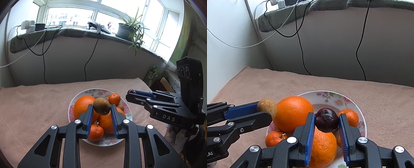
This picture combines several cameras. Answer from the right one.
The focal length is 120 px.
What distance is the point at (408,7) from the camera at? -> 0.208m.
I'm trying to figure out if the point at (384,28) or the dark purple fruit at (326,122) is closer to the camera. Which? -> The dark purple fruit at (326,122).
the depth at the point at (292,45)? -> 0.497m.
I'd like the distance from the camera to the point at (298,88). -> 0.330m.
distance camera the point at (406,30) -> 0.254m.
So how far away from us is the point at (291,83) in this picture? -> 0.356m.
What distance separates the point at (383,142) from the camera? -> 0.167m.
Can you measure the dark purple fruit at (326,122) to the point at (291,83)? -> 0.262m.
